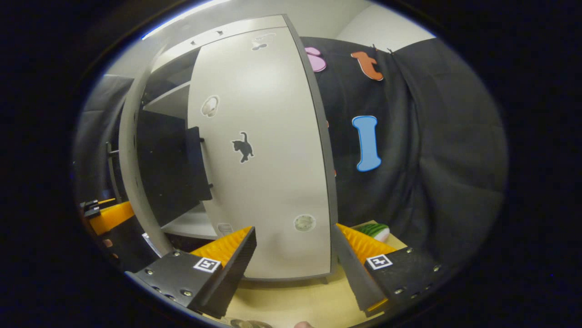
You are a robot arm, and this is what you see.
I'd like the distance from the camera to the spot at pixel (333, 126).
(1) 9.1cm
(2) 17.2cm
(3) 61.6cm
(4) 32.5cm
3
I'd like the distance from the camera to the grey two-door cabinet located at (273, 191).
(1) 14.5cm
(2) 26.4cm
2
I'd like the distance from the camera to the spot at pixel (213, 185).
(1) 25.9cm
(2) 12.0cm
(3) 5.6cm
1
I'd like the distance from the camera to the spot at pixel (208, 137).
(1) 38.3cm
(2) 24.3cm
2
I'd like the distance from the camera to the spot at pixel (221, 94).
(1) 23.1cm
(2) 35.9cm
1
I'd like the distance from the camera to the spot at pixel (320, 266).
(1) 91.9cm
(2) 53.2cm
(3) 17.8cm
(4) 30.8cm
4
